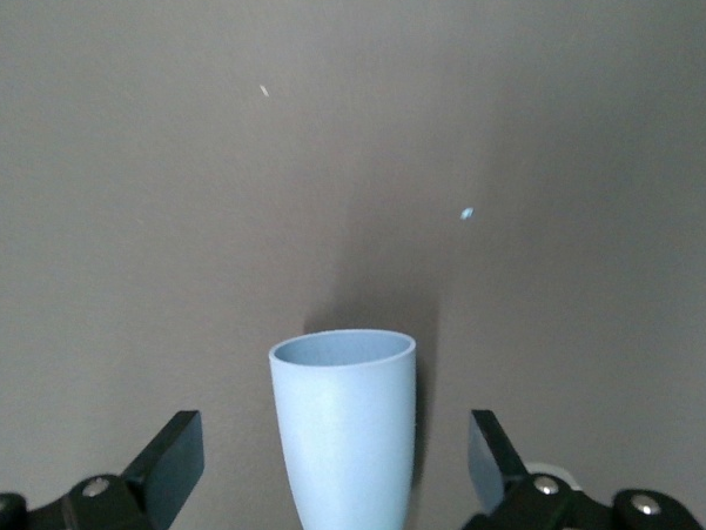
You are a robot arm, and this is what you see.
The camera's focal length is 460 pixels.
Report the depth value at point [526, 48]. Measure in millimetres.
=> 291 millimetres or so.
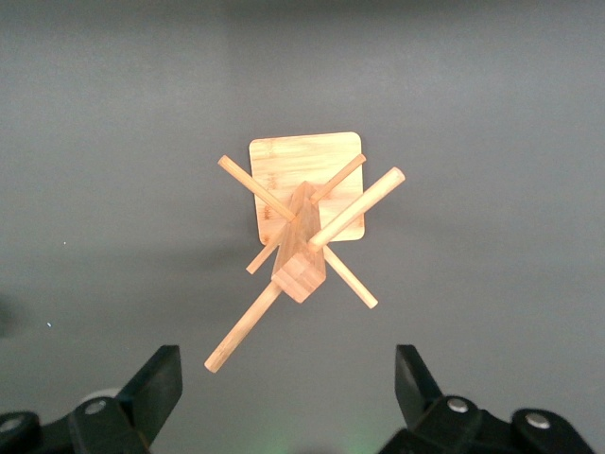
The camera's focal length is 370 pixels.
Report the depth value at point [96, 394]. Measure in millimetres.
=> 648 millimetres or so.
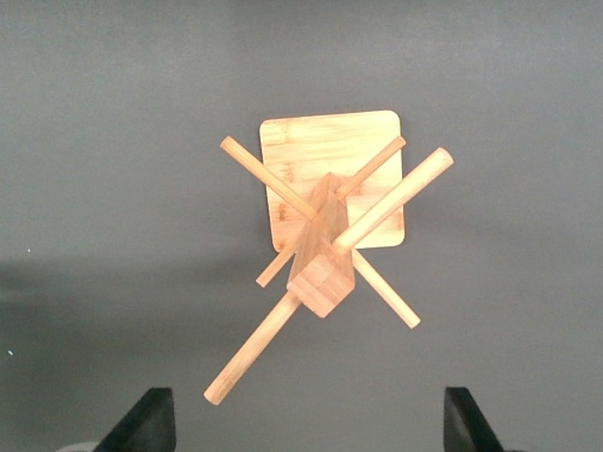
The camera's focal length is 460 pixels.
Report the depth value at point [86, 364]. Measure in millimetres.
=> 637 millimetres or so.
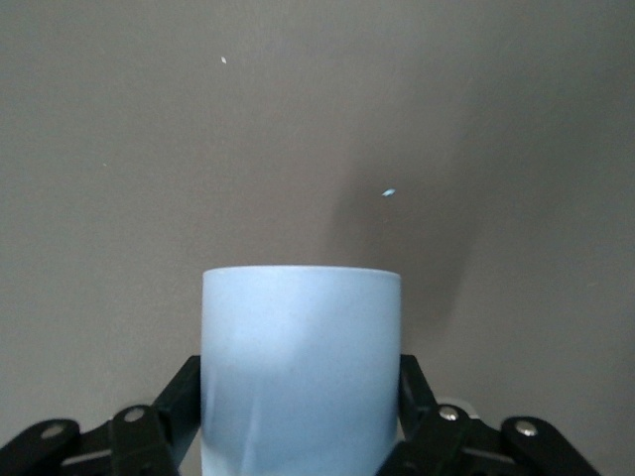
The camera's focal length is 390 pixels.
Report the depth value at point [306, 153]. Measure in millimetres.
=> 275 millimetres or so.
